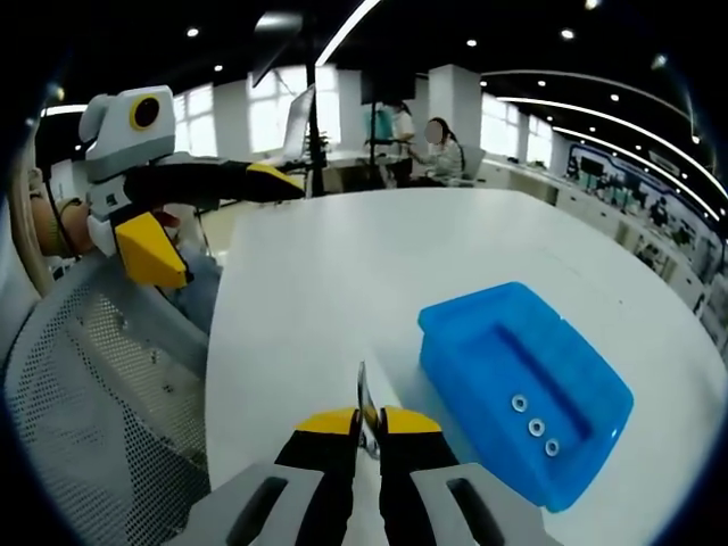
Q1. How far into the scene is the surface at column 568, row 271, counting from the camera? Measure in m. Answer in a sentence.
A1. The surface at column 568, row 271 sits 0.322 m from the camera.

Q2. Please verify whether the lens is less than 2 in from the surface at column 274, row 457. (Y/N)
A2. N

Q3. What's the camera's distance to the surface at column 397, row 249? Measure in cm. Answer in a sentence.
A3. In camera coordinates, the surface at column 397, row 249 has a depth of 36.5 cm.

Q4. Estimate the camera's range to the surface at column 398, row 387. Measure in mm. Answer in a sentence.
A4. The distance from the camera to the surface at column 398, row 387 is 177 mm.

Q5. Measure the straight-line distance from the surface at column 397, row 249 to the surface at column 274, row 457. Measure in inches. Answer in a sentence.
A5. Measured point to point, the surface at column 397, row 249 and the surface at column 274, row 457 are 12.5 in apart.

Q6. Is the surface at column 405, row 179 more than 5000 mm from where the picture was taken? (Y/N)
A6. N

